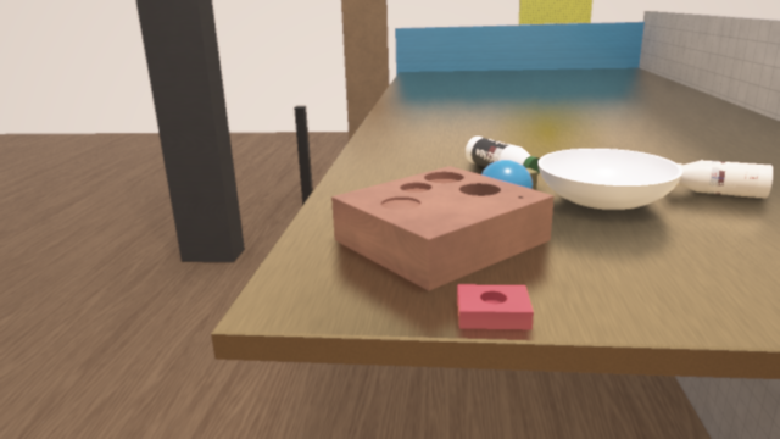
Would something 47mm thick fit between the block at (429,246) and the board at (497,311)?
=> Nope.
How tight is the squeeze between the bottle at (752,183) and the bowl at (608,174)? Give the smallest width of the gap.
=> 18mm.
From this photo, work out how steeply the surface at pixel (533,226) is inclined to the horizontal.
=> 90°.
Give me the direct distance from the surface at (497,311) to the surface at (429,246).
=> 95mm.
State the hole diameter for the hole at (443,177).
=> 51mm.
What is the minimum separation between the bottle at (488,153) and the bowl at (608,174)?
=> 27mm.
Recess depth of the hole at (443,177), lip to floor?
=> 10mm.
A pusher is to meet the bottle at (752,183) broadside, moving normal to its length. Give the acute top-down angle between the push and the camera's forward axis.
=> 24°.
